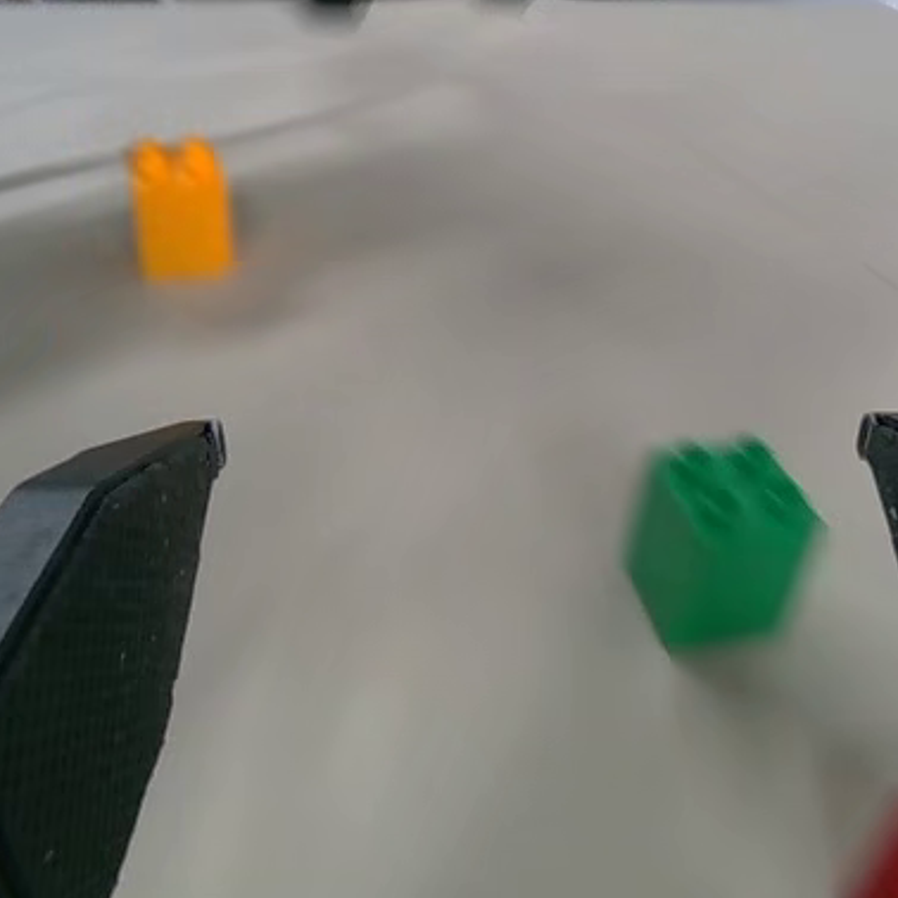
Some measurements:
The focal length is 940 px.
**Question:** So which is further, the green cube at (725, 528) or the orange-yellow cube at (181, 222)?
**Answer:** The orange-yellow cube.

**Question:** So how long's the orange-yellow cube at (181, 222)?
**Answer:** ~4.3 centimetres.

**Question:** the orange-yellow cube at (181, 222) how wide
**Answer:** ~2.9 centimetres.

